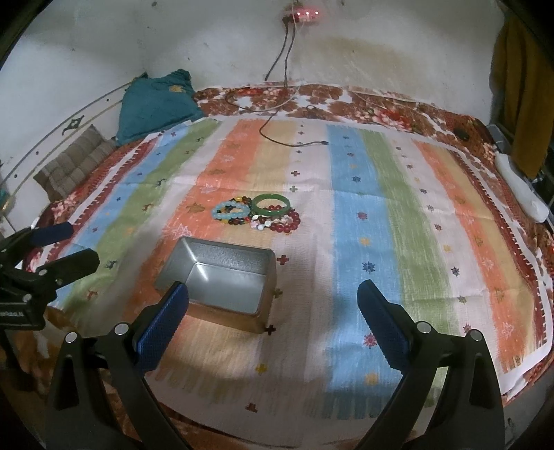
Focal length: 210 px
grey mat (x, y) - Grey mat not found
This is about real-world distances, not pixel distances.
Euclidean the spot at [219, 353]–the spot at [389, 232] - 347 mm
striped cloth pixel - [415, 242]
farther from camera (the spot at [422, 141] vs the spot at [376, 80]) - The spot at [376, 80]
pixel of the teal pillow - [155, 104]
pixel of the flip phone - Not visible
